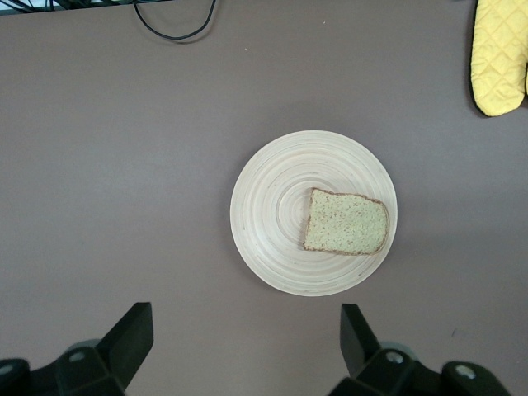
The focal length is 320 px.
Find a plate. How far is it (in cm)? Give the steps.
Location: (270, 200)
Opposite edges: (230, 213), (397, 213)
Size in the image = 397 - 230 = 167 px
Physical size ~ 30.1 cm
Depth = focal length * physical size / size in the image = 320 * 30.1 / 167 = 57.7 cm
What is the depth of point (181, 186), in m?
0.616
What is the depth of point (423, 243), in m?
0.618
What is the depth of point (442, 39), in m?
0.597
